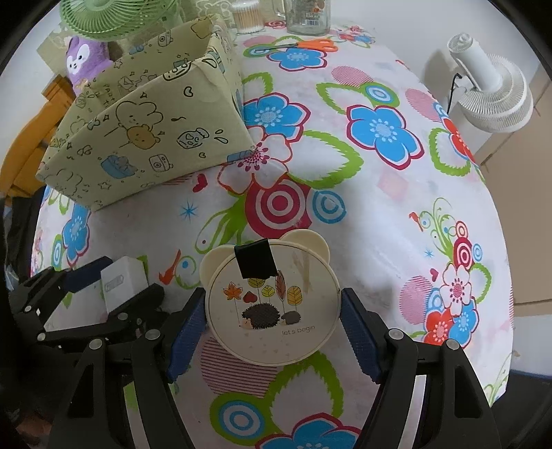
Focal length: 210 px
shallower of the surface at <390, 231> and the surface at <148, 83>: surface at <148, 83>
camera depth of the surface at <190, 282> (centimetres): 14.9
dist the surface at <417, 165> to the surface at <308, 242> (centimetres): 13.9
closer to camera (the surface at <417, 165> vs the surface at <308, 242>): surface at <308, 242>
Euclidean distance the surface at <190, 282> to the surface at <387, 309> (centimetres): 14.5
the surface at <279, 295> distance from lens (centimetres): 10.5
